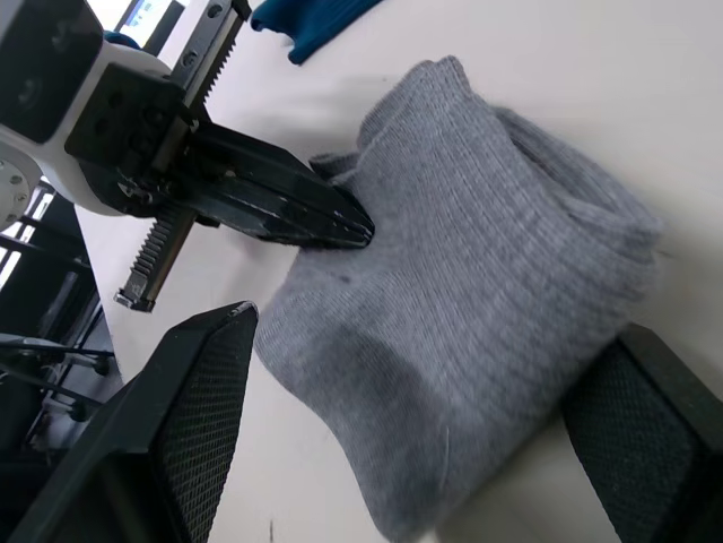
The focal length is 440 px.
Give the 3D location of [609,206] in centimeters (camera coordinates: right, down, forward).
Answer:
(4.5, -1.1, 8.0)

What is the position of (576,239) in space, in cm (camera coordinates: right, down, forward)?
(3.4, -0.5, 7.0)

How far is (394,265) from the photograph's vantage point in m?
0.122

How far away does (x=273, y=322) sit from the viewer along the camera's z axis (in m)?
0.141

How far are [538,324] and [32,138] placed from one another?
15.5cm

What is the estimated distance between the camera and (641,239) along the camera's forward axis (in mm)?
70

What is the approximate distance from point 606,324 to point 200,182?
0.461 feet

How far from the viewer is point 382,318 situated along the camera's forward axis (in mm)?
115

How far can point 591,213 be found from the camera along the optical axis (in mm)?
73

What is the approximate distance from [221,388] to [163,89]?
0.116 m

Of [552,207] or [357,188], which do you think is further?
[357,188]

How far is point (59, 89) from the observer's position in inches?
5.29

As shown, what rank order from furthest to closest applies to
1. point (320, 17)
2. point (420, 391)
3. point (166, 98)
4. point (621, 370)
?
point (320, 17) → point (166, 98) → point (420, 391) → point (621, 370)

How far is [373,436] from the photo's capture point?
103mm

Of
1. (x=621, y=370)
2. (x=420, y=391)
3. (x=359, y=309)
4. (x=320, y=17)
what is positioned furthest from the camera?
(x=320, y=17)

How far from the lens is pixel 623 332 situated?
7.3 centimetres

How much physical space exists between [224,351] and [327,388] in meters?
0.043

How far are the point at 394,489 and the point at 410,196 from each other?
7.1cm

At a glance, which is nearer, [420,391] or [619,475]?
[619,475]

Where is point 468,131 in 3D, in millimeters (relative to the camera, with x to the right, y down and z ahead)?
(23, -30, 97)

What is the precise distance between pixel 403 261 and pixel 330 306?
27 mm

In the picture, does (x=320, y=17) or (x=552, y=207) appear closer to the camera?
(x=552, y=207)

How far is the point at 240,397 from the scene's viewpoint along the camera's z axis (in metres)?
0.094
